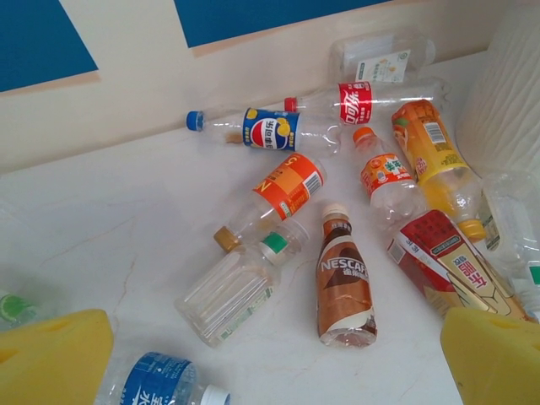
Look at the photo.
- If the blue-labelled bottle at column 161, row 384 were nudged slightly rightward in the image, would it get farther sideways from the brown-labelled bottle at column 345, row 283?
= no
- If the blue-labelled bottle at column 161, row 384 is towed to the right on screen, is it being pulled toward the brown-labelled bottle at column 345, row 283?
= yes
